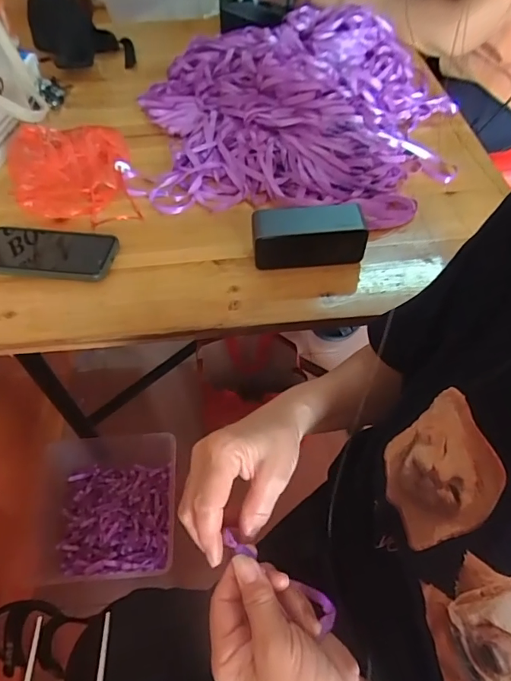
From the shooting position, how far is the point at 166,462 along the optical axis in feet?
3.754

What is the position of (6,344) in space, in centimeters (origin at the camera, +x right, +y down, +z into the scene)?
(-27.0, 0.5, 49.7)

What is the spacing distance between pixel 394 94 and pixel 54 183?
0.538 metres

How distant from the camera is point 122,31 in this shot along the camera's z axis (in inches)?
36.24

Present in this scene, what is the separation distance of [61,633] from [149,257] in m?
0.627

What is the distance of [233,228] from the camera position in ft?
1.937

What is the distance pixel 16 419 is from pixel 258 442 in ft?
2.800

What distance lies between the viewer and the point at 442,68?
1053mm

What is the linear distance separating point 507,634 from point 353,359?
0.268m

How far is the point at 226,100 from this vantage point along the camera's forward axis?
0.695m

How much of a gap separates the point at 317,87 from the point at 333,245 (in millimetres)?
290

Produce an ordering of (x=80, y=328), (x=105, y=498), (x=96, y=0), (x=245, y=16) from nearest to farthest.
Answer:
(x=80, y=328)
(x=245, y=16)
(x=105, y=498)
(x=96, y=0)

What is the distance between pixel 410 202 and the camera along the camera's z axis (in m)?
0.608

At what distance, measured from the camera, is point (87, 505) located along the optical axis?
3.590 ft

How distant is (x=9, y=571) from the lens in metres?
0.893

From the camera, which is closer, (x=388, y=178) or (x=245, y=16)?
(x=388, y=178)

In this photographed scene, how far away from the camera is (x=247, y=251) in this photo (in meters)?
0.571

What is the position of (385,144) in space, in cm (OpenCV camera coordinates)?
(18.5, -28.0, 65.6)

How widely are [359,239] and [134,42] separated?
2.431ft

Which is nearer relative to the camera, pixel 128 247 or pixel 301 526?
pixel 301 526

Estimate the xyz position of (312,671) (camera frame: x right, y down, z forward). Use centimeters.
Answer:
(3.4, 20.0, 27.6)

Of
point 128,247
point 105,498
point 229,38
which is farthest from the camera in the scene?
point 105,498

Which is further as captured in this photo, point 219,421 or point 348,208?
point 219,421
